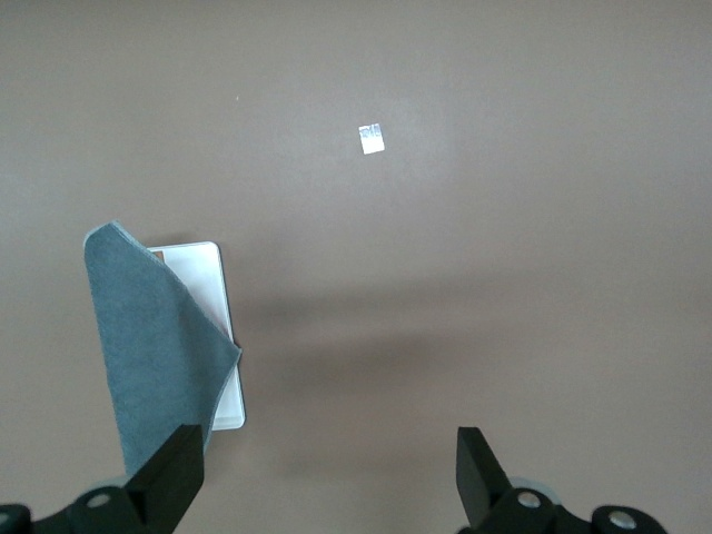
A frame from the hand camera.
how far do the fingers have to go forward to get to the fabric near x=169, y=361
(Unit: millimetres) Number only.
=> 242
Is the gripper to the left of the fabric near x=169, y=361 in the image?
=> No
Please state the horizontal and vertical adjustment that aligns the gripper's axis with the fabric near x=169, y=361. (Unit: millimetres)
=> left: 171; down: 44
